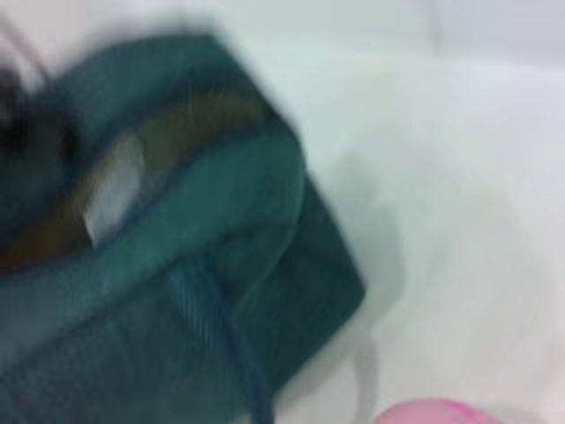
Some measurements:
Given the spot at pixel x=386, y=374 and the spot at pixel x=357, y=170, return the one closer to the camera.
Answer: The spot at pixel x=386, y=374.
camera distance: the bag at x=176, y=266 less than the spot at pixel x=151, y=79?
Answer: Yes.
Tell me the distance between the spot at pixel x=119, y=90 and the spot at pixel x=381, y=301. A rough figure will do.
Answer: About 20 cm.
